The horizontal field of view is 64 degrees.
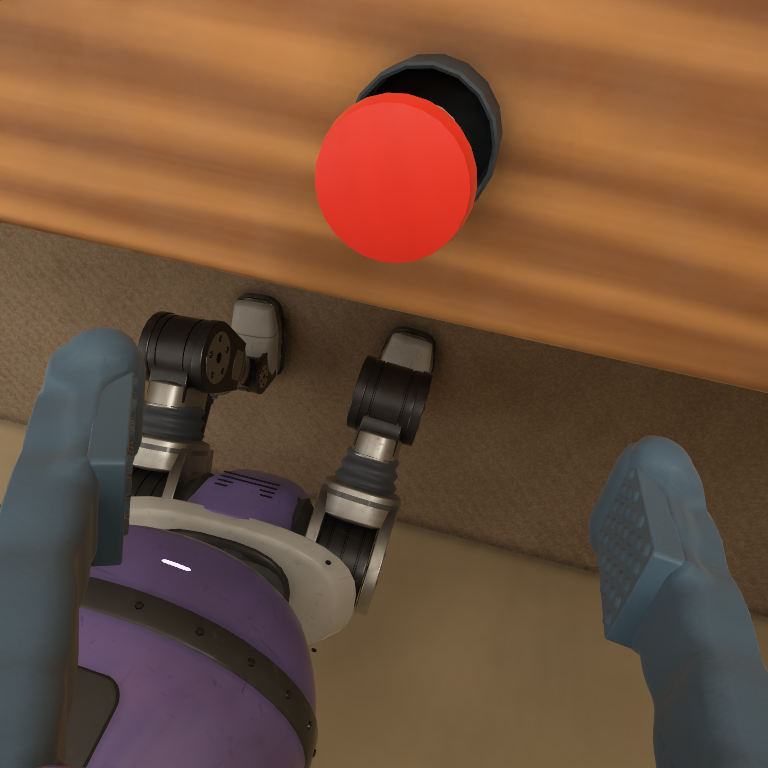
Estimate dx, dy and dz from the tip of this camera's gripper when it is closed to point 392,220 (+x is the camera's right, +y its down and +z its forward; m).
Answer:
(0.004, -0.081, 0.123)

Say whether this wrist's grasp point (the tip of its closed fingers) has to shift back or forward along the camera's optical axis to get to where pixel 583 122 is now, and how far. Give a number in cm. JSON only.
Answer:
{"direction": "forward", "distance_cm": 19.0}

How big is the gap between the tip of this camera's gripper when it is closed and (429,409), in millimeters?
1249

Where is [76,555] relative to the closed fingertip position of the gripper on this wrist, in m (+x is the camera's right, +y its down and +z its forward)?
(-0.040, 0.011, -0.055)

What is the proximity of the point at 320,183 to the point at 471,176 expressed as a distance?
0.208 feet

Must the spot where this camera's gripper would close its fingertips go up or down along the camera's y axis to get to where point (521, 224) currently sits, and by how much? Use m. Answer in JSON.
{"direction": "up", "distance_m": 0.106}

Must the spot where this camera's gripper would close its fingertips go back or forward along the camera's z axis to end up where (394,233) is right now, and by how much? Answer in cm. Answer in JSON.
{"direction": "forward", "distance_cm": 12.7}

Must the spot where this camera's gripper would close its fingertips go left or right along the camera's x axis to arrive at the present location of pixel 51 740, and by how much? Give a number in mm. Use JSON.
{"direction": "left", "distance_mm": 32}

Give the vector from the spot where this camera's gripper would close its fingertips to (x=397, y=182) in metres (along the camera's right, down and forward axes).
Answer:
(0.006, -0.094, 0.114)

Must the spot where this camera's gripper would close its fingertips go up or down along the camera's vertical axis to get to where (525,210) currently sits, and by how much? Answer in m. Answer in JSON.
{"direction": "up", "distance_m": 0.113}

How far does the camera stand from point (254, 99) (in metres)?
0.35

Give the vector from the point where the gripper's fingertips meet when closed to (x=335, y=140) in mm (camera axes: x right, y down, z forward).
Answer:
(-20, -111, 113)

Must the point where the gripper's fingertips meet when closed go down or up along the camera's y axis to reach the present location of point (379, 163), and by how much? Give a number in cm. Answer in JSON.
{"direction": "up", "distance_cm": 10.1}

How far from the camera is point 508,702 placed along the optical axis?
1241 millimetres

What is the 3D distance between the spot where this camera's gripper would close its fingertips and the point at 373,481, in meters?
0.81

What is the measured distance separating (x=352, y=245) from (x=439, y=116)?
0.07 metres

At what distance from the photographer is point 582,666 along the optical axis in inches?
52.28

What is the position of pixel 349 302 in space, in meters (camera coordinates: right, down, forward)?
(-0.072, -0.169, 1.274)

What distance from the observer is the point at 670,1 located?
29.0cm

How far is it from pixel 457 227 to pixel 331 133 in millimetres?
64
